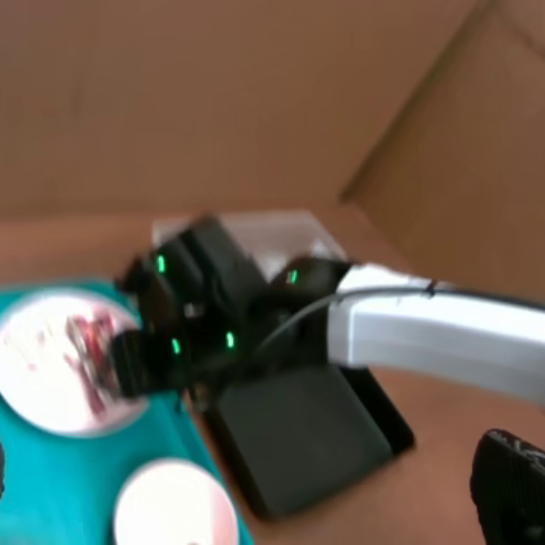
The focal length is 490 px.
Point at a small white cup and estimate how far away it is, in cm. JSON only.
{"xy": [174, 507], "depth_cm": 49.5}
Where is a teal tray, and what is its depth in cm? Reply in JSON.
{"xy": [67, 474], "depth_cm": 48.8}
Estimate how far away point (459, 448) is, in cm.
75.5
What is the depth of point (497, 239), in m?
0.929
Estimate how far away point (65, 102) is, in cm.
60.7
